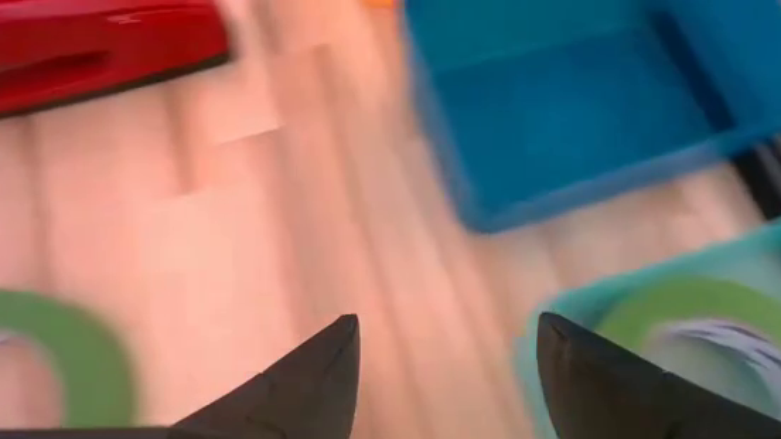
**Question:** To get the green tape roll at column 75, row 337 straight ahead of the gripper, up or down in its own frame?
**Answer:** Move the gripper down.

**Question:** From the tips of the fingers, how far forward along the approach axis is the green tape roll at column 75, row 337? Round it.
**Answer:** Approximately 10 cm.

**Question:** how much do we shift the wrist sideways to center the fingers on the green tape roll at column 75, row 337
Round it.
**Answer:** 18 cm to the left, approximately.

